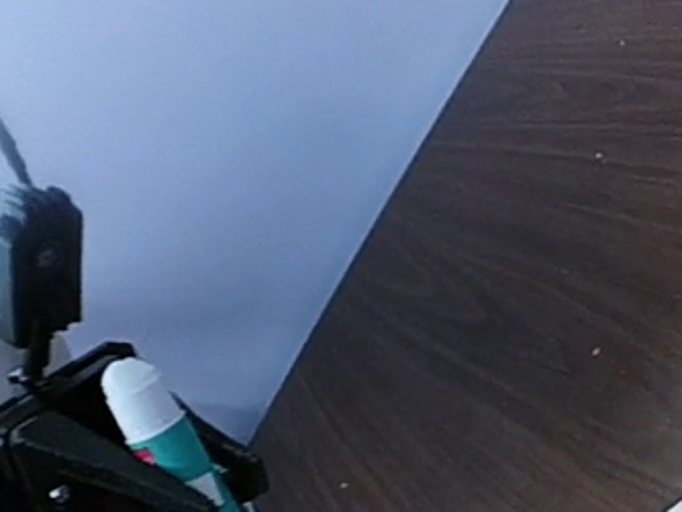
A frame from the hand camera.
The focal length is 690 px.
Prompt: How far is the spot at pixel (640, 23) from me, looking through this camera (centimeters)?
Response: 48.3 centimeters.

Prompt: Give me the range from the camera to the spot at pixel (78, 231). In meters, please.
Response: About 0.241 meters.

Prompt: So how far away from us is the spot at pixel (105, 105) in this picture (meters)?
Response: 0.647 meters.

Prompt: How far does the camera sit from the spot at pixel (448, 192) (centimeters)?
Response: Roughly 61.1 centimeters.

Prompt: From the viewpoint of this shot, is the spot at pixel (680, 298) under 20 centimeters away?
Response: No.

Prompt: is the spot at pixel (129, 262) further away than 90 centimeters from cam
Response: No.

